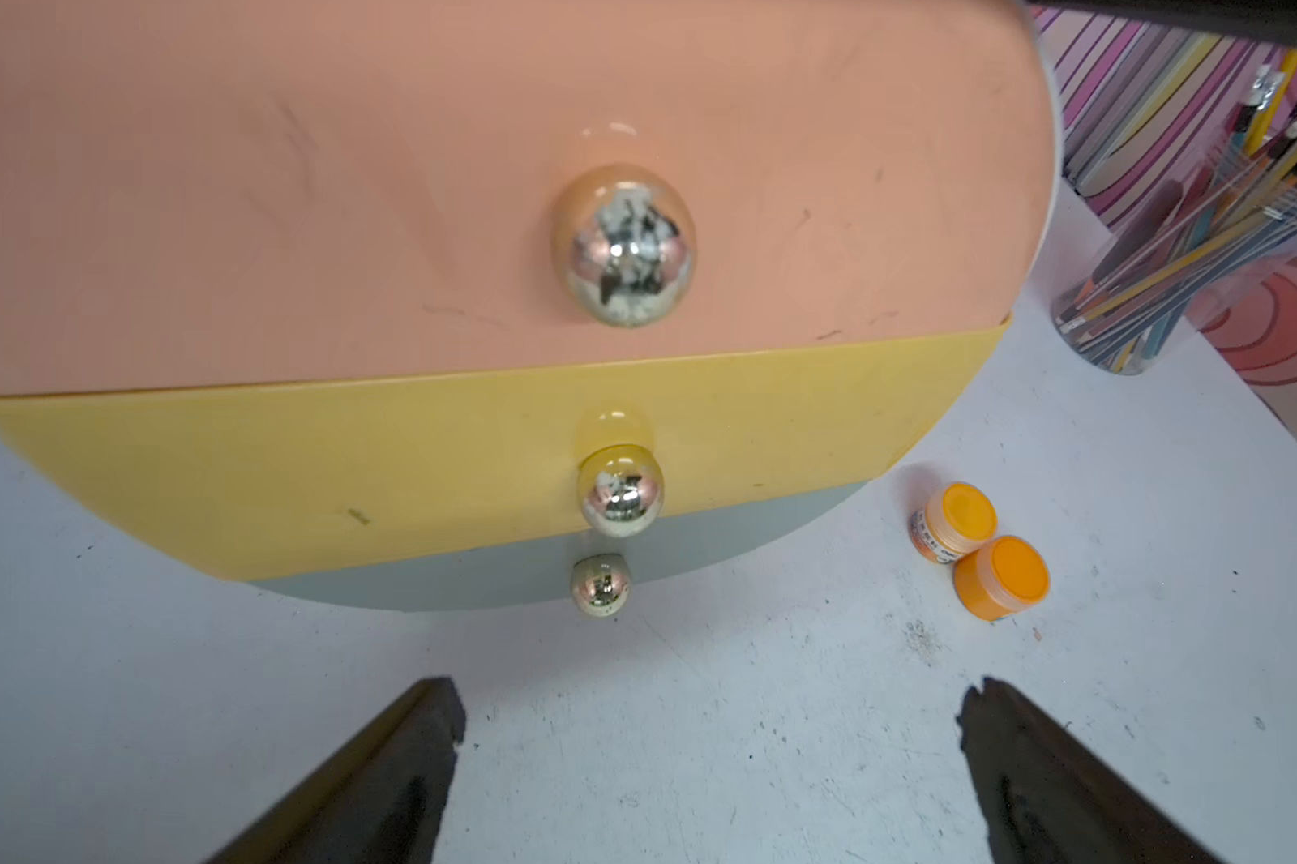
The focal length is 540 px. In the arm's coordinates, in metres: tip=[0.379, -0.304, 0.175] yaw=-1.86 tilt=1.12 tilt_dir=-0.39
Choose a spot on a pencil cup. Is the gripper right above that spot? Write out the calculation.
Pencil cup: at (1215, 232)
Where the gripper would land: (626, 783)
Gap right in the image ≈ 0.332 m
Gap up in the image ≈ 0.267 m
Image right, in the arm's axes = (cos(yaw), sin(yaw)) = (cos(-1.86), sin(-1.86)) = (-0.285, -0.958)
Image up, in the arm's axes = (-sin(yaw), cos(yaw)) = (0.958, -0.285)
Move = gap right × image right + gap up × image up = 0.332 × (-0.285, -0.958) + 0.267 × (0.958, -0.285) = (0.161, -0.394) m
New position = tip + move = (0.379, -0.304) + (0.161, -0.394) = (0.540, -0.698) m
Length of the move = √(0.161² + (-0.394)²) = 0.426 m
Lined up (within 0.02 m)? 0.426 ≥ 0.02, so no
